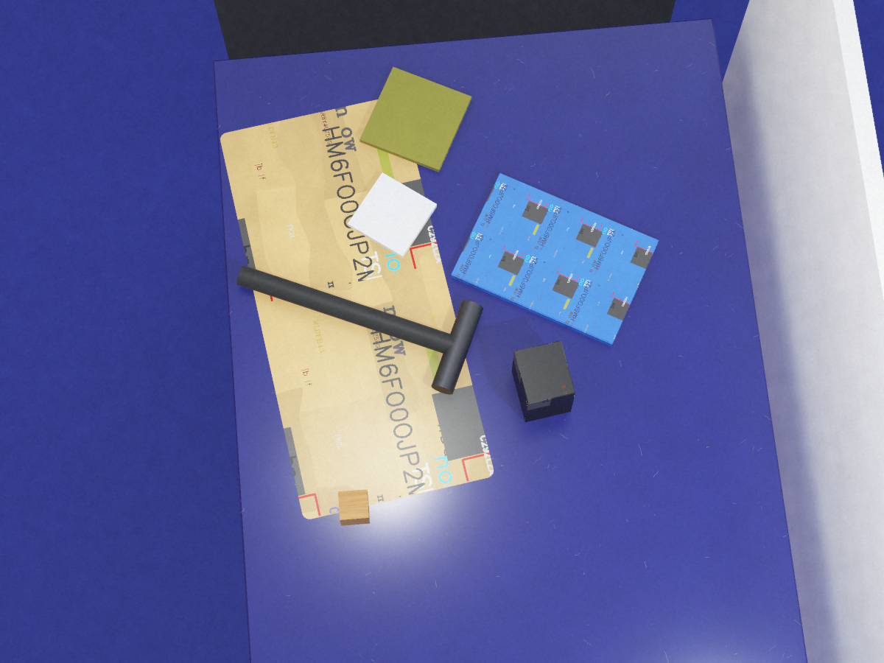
- viewer distance to the box at (543, 381) (m): 2.1
- the tile at (415, 119) distance from viewpoint (m): 2.3
- estimated 3D distance, the box at (543, 381) to the tile at (415, 119) (m): 0.4
